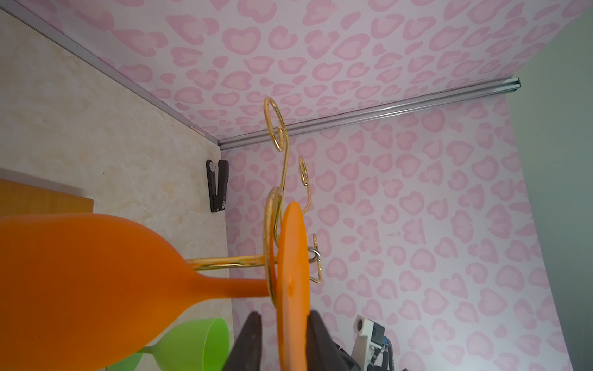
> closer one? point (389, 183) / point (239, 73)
point (239, 73)
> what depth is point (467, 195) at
0.760m
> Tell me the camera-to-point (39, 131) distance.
0.293m
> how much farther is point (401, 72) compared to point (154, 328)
0.533m
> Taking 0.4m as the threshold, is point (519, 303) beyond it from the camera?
yes
